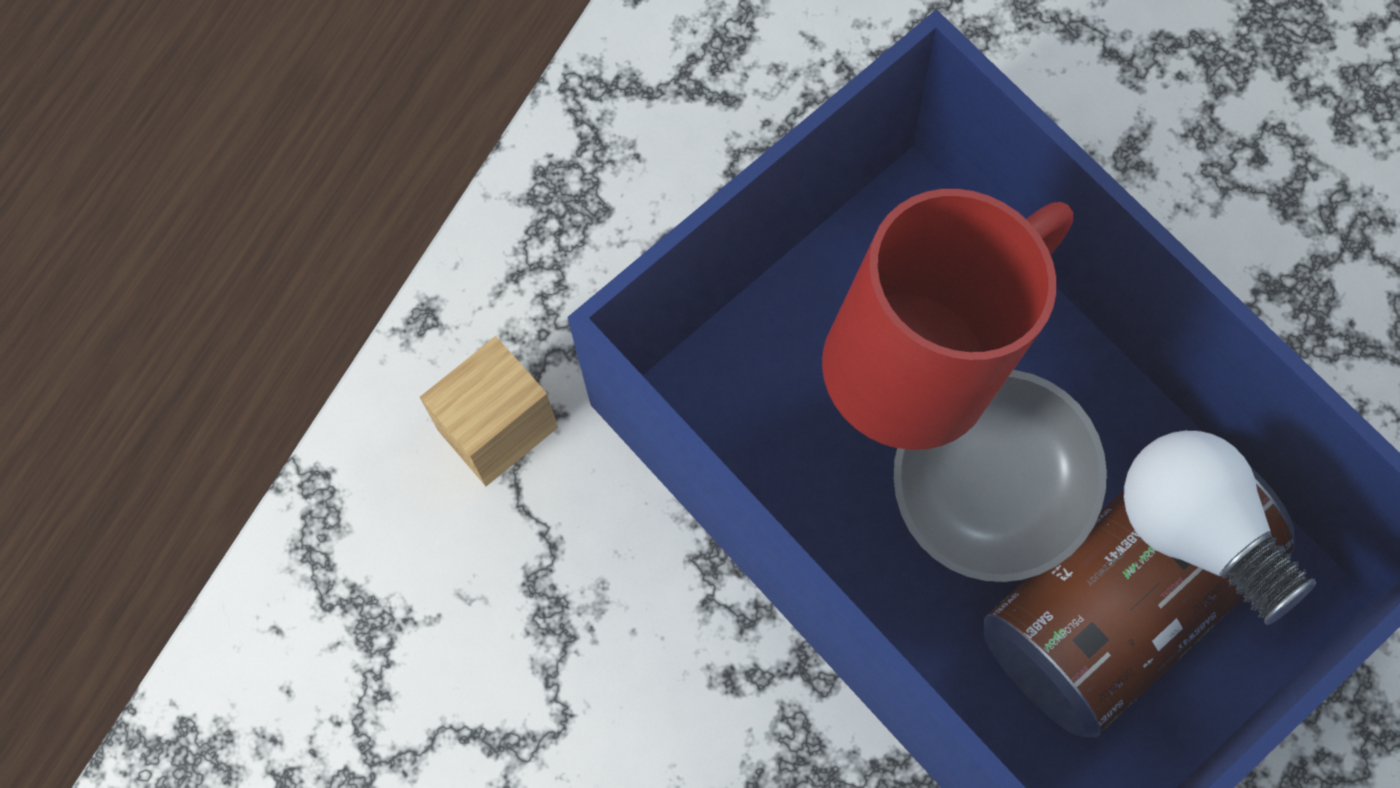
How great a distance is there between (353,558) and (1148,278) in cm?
36.3

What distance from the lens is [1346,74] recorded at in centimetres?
92.6

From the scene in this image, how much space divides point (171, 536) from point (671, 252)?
91.2 cm

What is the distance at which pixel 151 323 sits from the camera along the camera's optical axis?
1632 millimetres

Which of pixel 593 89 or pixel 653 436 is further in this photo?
pixel 593 89

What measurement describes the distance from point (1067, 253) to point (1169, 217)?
77 millimetres

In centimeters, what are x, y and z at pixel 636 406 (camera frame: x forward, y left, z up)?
(78.6, 2.5, -0.5)

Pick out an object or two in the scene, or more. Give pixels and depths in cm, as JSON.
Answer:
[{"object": "mug", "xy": [952, 300], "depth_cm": 80.6}, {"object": "bowl", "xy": [1007, 485], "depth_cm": 82.4}]

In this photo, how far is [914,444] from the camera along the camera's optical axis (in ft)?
2.57

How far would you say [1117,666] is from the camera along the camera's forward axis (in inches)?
30.81

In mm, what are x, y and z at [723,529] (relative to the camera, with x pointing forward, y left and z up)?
(824, -10, -57)

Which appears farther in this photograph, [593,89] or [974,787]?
[593,89]

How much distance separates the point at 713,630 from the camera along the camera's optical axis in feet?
2.80

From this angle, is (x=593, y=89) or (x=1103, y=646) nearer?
(x=1103, y=646)

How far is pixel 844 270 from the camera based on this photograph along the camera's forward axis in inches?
35.41

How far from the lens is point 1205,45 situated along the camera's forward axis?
932 millimetres

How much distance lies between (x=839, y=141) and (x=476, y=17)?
3.088 ft

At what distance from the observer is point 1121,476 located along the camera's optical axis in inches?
34.16
